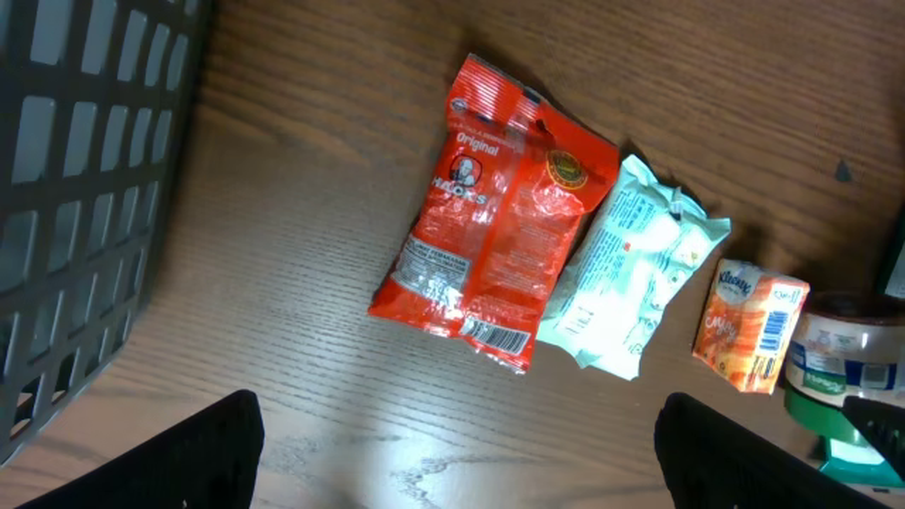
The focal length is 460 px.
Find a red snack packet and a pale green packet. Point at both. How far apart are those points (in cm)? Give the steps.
Red snack packet: at (526, 171), depth ≈ 26.0 cm
Pale green packet: at (652, 241), depth ≈ 28.4 cm
Offset across the image ≈ 9.0 cm
Depth offset = 28.4 − 26.0 = 2.4 cm
Total distance = √(offset across the image² + depth offset²) = √(9.0² + 2.4²) = 9.3 cm
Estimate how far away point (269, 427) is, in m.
0.321
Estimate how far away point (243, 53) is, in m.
0.266
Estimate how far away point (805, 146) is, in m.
0.304
